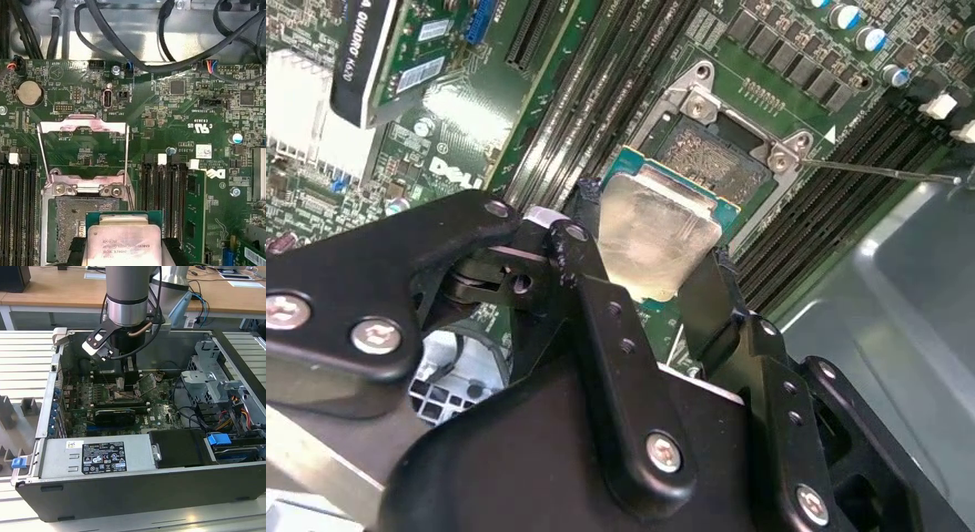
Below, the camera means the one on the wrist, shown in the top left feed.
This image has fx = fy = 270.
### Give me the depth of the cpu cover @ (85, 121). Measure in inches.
8.6 inches.

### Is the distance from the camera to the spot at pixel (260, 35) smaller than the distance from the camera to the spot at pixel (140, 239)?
No.

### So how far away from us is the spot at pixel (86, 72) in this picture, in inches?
8.8 inches.

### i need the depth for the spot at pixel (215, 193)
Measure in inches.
8.8 inches.

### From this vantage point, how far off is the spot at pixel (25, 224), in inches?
8.2 inches.

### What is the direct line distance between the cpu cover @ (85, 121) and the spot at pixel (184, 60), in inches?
3.7 inches.

